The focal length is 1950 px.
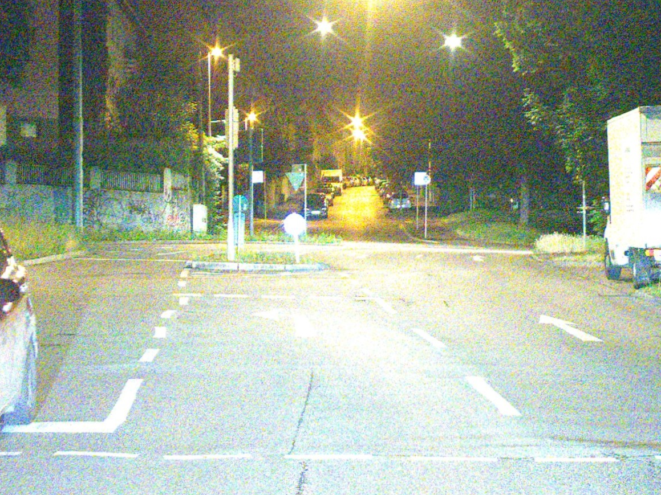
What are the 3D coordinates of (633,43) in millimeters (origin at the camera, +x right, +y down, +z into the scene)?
(6594, -4407, 42232)

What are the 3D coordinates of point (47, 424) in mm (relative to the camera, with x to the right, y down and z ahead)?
(-1887, 1175, 13099)

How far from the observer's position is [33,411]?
42.9ft

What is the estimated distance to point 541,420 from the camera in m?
13.4

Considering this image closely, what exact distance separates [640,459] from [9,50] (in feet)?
133

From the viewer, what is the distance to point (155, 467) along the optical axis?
1114 cm

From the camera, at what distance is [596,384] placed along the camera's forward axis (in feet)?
54.1

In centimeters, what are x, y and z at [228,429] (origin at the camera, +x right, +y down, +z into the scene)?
(-67, 120, 1302)

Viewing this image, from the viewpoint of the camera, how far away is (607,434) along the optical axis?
42.2 feet

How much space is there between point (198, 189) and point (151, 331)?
53.0m

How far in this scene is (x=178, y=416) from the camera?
13.7m

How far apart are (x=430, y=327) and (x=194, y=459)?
1179cm

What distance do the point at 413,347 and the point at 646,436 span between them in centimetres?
725

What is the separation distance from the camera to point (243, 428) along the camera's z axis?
13053mm

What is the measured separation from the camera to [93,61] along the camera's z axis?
6892 cm

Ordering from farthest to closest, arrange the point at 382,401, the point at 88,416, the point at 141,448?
the point at 382,401, the point at 88,416, the point at 141,448

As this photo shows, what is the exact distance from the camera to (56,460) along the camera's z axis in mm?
11490

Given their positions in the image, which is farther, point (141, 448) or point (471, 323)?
point (471, 323)

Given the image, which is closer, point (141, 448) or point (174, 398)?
point (141, 448)

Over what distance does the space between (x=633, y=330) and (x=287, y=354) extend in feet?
20.0

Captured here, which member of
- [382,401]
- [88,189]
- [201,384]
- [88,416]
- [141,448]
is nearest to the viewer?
[141,448]

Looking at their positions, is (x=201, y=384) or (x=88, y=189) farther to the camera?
(x=88, y=189)

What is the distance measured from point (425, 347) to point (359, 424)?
6672 mm
